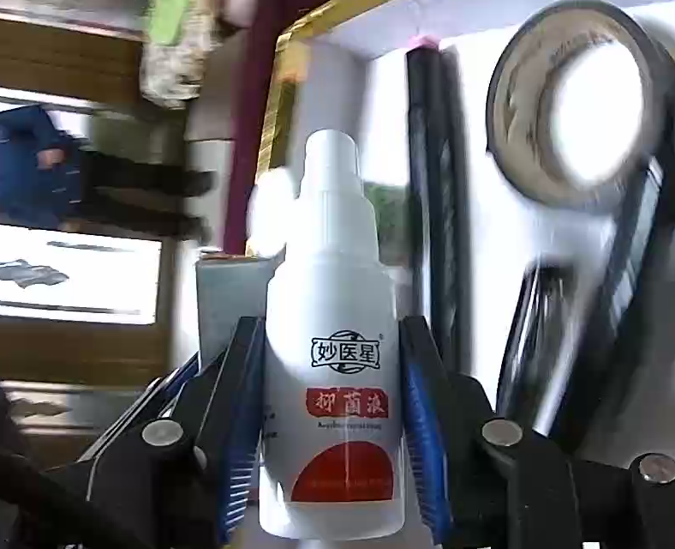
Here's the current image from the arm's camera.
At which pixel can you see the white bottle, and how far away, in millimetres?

x=337, y=323, 100mm

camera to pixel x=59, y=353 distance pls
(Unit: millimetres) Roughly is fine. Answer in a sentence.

Looking through the camera, pixel x=59, y=353 is about 2629mm away.

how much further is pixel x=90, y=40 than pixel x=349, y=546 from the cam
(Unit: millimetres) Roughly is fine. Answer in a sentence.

The distance from the camera to pixel x=90, y=40 exceeds that to pixel x=349, y=546 by 2254mm.

